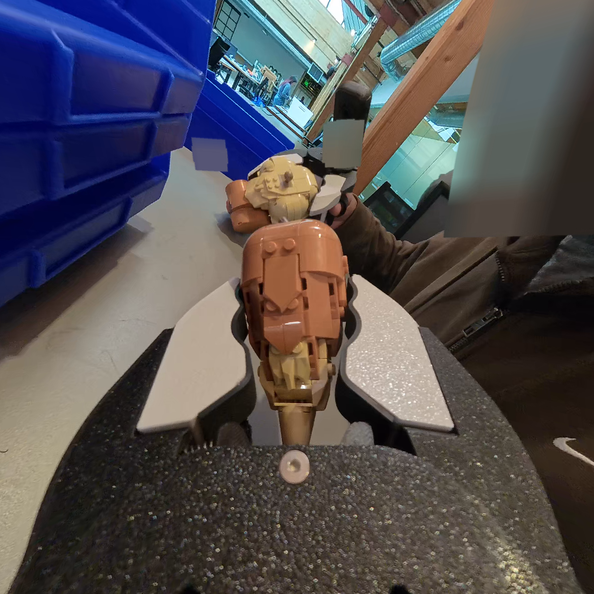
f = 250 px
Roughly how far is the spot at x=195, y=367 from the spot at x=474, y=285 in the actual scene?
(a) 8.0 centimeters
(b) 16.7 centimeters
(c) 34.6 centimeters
(c) 34.6 centimeters
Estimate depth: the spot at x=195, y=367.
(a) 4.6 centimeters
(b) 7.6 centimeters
(b) 7.6 centimeters
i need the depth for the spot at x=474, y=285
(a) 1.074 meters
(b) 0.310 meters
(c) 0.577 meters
(b) 0.310 meters
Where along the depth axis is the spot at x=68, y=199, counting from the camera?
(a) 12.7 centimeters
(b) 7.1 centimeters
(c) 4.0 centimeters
(a) 12.7 centimeters
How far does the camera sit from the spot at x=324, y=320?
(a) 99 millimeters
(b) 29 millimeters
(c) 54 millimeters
(a) 99 millimeters
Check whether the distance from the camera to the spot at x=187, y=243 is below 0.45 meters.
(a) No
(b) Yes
(b) Yes
